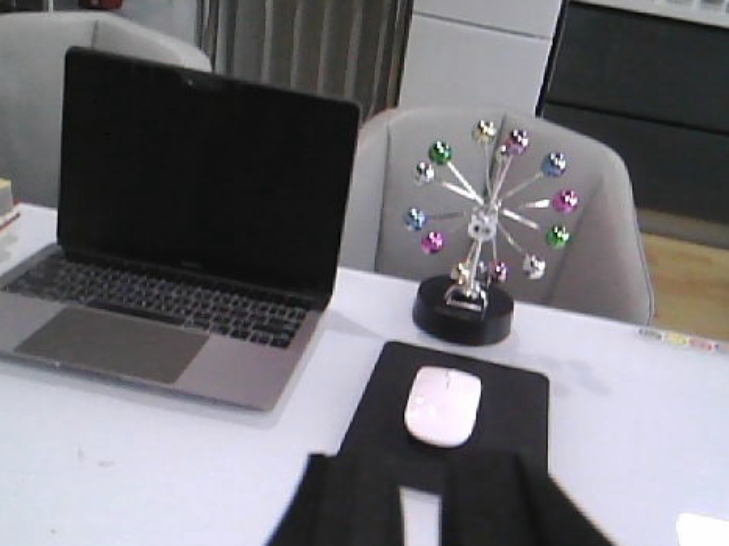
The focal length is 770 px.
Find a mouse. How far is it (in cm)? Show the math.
Pixel: (442, 406)
Edges: (407, 398), (476, 415)
Span in pixels = sqrt((476 - 407)^2 + (415 - 398)^2) = 71 px
Actual span ≈ 5.8 cm
Depth = focal length * actual span / span in pixels = 770 * 5.8 / 71 = 62.9 cm
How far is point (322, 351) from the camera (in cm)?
71.8
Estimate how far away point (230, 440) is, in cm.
59.0
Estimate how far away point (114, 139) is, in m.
0.78
